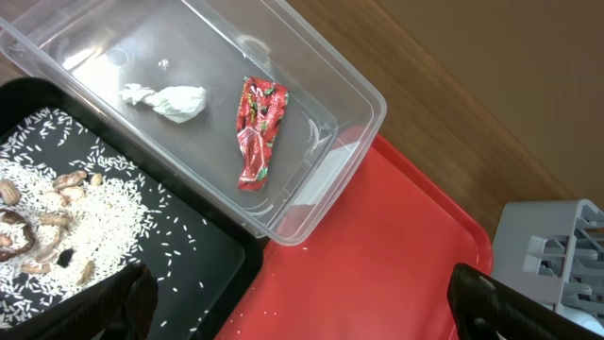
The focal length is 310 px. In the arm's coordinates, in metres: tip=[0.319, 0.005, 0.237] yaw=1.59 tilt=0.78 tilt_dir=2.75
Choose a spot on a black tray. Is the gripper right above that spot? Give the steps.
Black tray: at (223, 264)
Spot straight below the gripper: (212, 255)
Error right in the image ≈ 0.012 m
Error up in the image ≈ -0.010 m
Image right, in the arm's axes = (cos(yaw), sin(yaw)) = (cos(1.59), sin(1.59)) = (-0.019, 1.000)
Image up, in the arm's axes = (-sin(yaw), cos(yaw)) = (-1.000, -0.019)
Move = error right × image right + error up × image up = 0.012 × (-0.019, 1.000) + (-0.010) × (-1.000, -0.019) = (0.010, 0.012) m
Target = tip + move = (0.319, 0.005) + (0.010, 0.012) = (0.329, 0.017) m
Length of the move = √(0.010² + 0.012²) = 0.016 m
Lined up (within 0.02 m)? 0.016 < 0.02, so yes
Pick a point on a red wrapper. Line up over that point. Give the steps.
Red wrapper: at (265, 94)
Spot straight below the gripper: (212, 255)
Error right in the image ≈ 0.045 m
Error up in the image ≈ 0.184 m
Image right, in the arm's axes = (cos(yaw), sin(yaw)) = (cos(1.59), sin(1.59)) = (-0.019, 1.000)
Image up, in the arm's axes = (-sin(yaw), cos(yaw)) = (-1.000, -0.019)
Move = error right × image right + error up × image up = 0.045 × (-0.019, 1.000) + 0.184 × (-1.000, -0.019) = (-0.185, 0.042) m
Target = tip + move = (0.319, 0.005) + (-0.185, 0.042) = (0.134, 0.047) m
Length of the move = √((-0.185)² + 0.042²) = 0.190 m
Lined up to begin with (within 0.02 m)? 0.190 ≥ 0.02, so no
